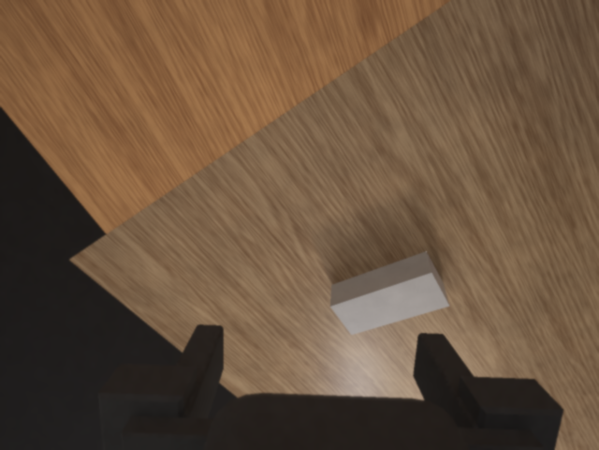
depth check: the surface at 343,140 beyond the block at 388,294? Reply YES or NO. NO.
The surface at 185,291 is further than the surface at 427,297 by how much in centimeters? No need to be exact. 6
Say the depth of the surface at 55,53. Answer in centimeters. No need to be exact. 25
